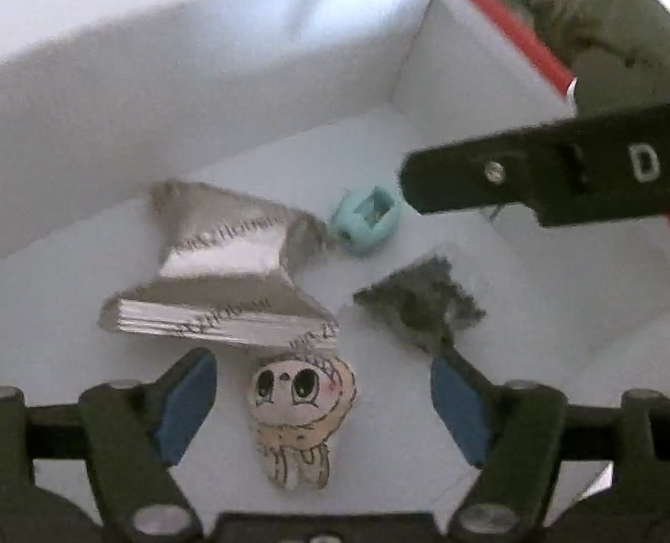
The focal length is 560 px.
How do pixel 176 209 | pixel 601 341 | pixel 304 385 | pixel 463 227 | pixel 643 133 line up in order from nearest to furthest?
pixel 643 133, pixel 304 385, pixel 176 209, pixel 601 341, pixel 463 227

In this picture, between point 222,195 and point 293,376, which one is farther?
point 222,195

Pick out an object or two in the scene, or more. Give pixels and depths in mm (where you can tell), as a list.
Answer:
- white cardboard box (162, 75): 209 mm
- silver foil pouch (221, 275): 212 mm
- dark clear-wrapped packet (425, 309)
- small cartoon-face plush (299, 405): 207 mm

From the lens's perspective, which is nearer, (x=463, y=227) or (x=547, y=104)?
(x=547, y=104)

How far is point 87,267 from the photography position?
24.3 centimetres

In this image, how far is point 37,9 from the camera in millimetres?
309

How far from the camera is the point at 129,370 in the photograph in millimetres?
228

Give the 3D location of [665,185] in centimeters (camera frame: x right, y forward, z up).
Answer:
(5.6, 8.1, 1.4)

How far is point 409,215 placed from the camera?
0.985ft

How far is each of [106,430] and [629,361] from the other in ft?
0.734

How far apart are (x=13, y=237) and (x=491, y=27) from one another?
0.818ft

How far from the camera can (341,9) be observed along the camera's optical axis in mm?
238

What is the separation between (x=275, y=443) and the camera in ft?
0.695

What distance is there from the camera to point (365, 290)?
0.256m

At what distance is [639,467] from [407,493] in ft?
0.590

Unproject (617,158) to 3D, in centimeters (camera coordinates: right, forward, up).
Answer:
(4.9, 8.6, 1.9)

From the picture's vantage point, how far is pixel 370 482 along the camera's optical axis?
0.232m

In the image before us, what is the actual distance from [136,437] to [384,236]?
209 millimetres
